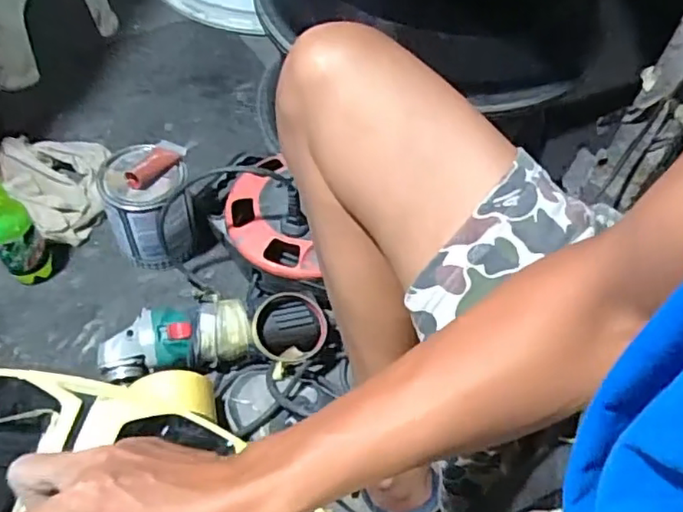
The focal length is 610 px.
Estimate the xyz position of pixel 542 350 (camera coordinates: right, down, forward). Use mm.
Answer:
(106, 50, 319)

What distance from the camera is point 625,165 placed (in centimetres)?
60.0

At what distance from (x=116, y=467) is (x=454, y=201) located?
276 millimetres

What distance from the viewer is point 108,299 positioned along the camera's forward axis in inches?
31.60

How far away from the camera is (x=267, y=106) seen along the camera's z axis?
101.5cm

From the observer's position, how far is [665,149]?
1.852ft

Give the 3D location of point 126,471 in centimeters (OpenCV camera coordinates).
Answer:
(-11.5, 11.5, 32.4)

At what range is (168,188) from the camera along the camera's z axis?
2.404ft

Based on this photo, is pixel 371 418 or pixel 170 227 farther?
pixel 170 227

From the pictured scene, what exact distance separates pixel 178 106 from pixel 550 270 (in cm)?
80.9

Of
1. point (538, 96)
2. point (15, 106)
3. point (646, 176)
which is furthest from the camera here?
point (15, 106)

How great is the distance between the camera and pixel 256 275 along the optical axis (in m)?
0.79

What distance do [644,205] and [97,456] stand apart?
31.2 centimetres

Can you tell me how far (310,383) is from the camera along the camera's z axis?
2.325 feet

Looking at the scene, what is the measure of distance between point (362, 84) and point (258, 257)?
1.169 feet

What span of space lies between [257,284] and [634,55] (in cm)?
56.4

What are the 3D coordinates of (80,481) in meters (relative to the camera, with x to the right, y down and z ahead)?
(-0.136, 0.117, 0.315)

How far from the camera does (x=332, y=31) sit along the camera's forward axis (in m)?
0.45

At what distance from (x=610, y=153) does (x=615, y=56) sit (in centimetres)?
22.3

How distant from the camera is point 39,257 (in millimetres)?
754

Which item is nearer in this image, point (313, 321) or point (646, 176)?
point (646, 176)

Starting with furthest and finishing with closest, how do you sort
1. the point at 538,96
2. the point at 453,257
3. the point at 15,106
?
the point at 15,106
the point at 538,96
the point at 453,257

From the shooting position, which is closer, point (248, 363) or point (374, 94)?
point (374, 94)
